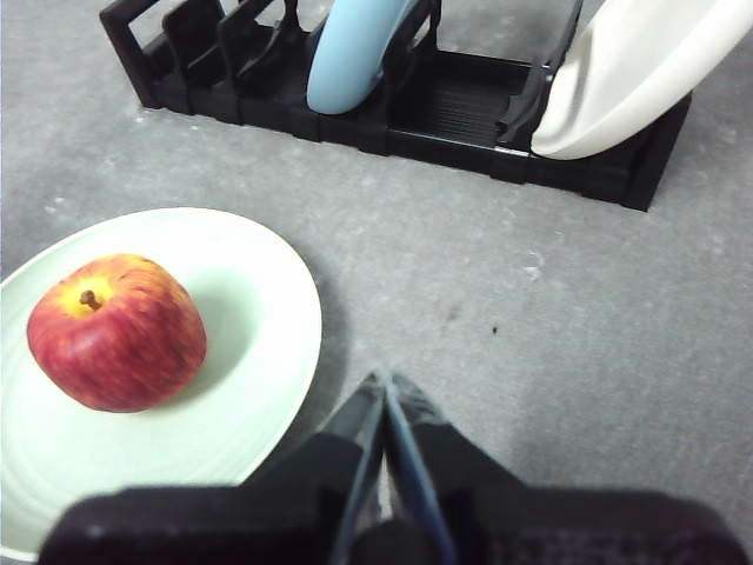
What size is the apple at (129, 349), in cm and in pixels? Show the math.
Physical size ≈ 7.5 cm
Edge pixels: (68, 274), (169, 398)
Size in pixels = √((169 - 68)² + (398 - 274)²) = 160 px
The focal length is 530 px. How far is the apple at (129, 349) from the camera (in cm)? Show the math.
Distance from the camera = focal length · physical size / size in pixels = 530 · 7.5 / 160 = 24.8 cm
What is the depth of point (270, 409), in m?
0.265
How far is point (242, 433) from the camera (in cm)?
26.0
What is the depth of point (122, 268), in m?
0.246
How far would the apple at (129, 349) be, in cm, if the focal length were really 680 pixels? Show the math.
Distance from the camera = focal length · physical size / size in pixels = 680 · 7.5 / 160 = 31.9 cm
